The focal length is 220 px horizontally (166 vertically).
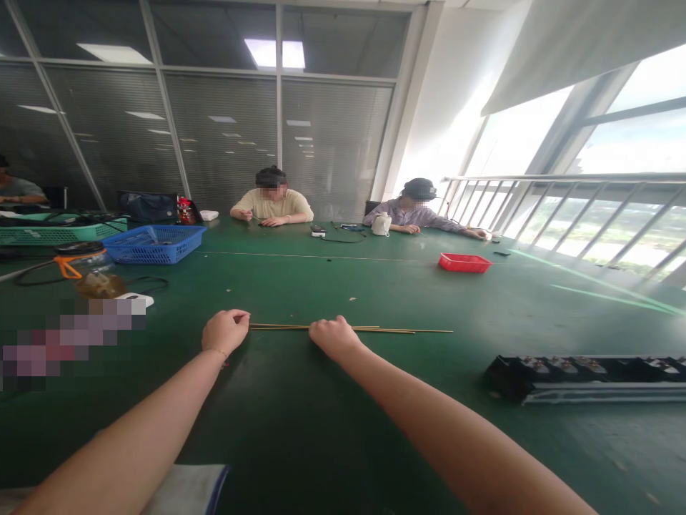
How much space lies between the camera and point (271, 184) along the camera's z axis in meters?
1.452

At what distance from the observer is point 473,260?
0.929m

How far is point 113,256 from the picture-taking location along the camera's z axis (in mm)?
666

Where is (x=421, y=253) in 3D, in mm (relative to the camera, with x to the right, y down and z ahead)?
(349, -21, 1075)

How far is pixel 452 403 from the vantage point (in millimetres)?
227

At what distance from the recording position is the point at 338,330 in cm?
36.7

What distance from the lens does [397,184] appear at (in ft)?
8.422

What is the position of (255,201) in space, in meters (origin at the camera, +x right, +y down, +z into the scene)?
(-0.648, -0.546, 1.587)

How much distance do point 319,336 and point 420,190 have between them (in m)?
1.467

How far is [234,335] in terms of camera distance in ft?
1.137

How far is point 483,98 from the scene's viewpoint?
210.1 centimetres

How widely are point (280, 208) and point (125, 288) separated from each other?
1329 mm

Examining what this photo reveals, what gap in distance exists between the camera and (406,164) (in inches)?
98.08

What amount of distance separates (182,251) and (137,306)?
40.7 cm

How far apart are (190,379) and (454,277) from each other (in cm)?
81.4

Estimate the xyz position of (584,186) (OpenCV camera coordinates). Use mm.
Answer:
(1276, -506, 1392)

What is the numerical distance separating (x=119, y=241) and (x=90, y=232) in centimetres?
15.8

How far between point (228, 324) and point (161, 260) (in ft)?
1.722
